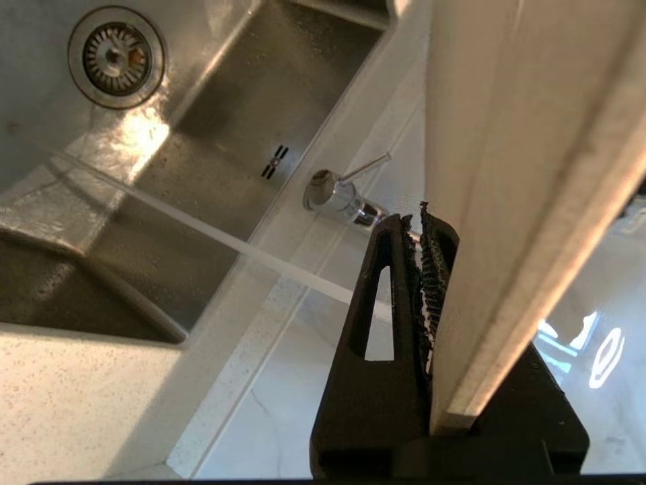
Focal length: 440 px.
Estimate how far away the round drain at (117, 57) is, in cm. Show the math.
Actual span ≈ 11.0 cm
Opposite edges: (68, 57), (163, 57)
Apparent span = 163 - 68 = 95 px
Depth = focal length × actual span / apparent span = 440 × 11.0 / 95 = 50.9 cm
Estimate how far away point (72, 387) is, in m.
0.384
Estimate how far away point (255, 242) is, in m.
0.544
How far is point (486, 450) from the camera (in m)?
0.066
